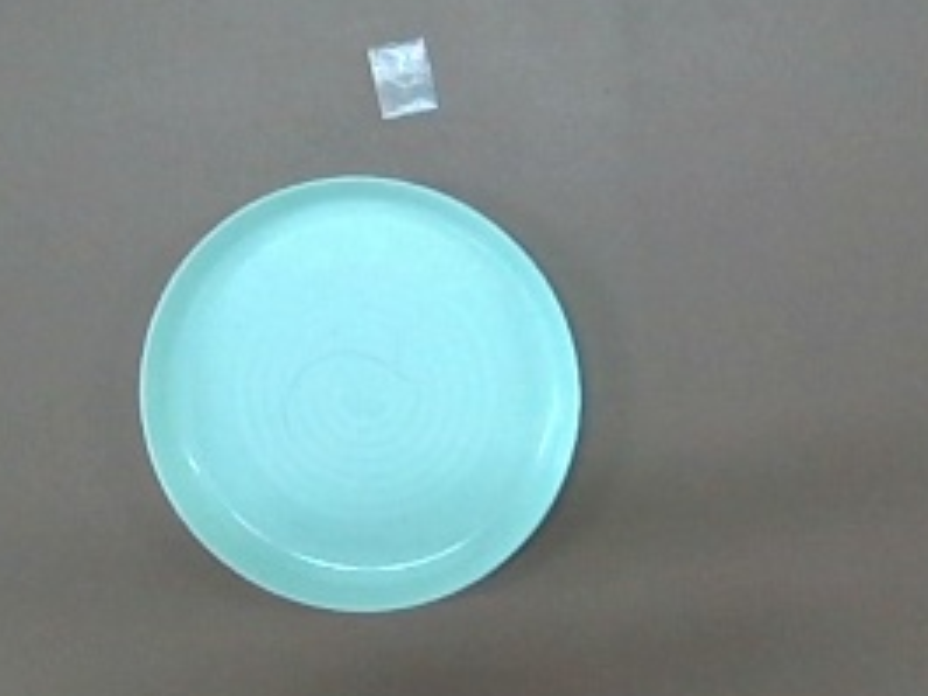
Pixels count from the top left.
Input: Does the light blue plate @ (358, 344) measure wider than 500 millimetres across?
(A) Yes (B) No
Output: B
